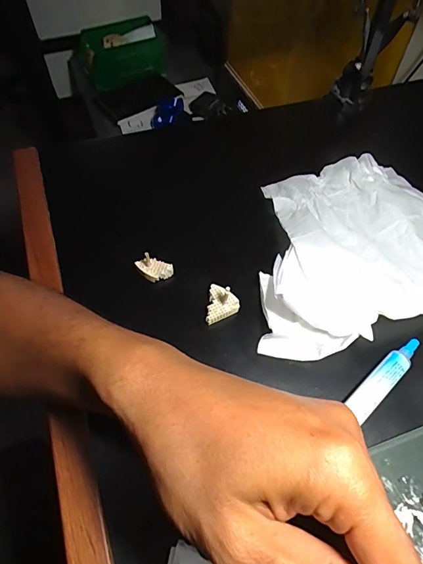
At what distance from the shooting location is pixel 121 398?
164mm

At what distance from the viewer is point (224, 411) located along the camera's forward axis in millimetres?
149

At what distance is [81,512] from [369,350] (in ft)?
0.769

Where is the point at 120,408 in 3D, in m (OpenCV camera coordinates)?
(-0.039, 0.054, 0.164)

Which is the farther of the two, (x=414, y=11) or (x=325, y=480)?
(x=414, y=11)

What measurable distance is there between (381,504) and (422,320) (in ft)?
0.707

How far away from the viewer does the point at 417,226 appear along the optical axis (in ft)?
1.124

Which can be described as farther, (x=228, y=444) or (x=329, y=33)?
(x=329, y=33)

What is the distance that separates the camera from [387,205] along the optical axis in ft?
1.158

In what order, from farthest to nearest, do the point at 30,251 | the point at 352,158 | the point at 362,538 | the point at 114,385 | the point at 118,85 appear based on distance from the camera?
the point at 118,85 → the point at 352,158 → the point at 30,251 → the point at 114,385 → the point at 362,538

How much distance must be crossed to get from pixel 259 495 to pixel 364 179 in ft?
1.070

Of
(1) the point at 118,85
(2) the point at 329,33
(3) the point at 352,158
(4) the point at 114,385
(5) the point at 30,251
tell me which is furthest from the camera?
(1) the point at 118,85

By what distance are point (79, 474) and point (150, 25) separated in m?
0.813

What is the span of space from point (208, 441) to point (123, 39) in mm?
837

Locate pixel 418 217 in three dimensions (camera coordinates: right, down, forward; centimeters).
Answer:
(19.1, -6.0, 35.3)

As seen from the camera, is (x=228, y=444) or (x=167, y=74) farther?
(x=167, y=74)

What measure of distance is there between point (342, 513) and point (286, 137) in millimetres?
463

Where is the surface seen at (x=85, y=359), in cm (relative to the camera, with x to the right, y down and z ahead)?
(-6.0, 3.7, 18.0)

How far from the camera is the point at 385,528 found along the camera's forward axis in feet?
0.425

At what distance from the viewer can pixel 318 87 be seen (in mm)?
591

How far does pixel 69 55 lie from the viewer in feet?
2.951

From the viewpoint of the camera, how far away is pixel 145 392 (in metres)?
0.163

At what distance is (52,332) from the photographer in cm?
19.8
